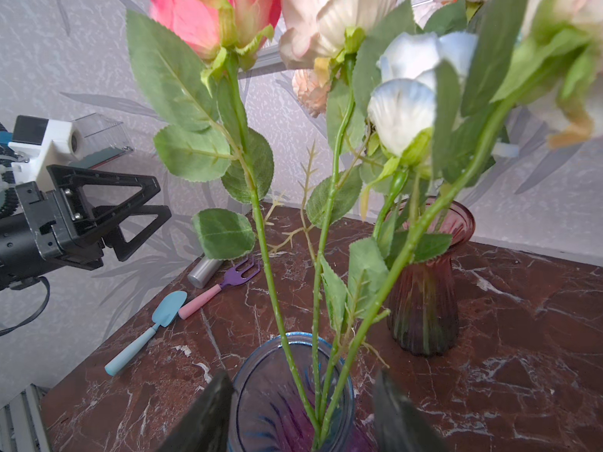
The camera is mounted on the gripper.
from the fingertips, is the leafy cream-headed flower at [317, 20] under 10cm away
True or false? false
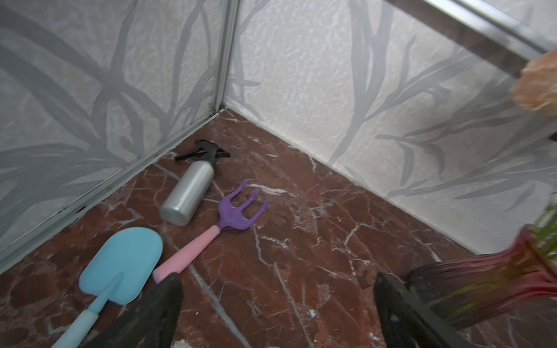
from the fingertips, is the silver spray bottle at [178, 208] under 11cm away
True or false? false
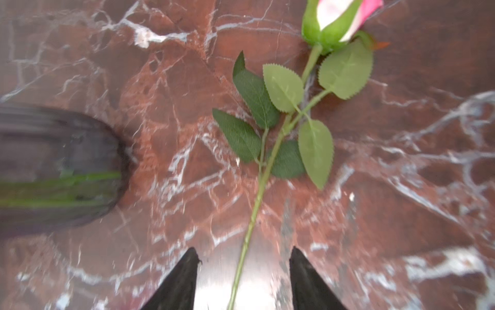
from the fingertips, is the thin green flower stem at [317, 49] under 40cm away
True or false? true
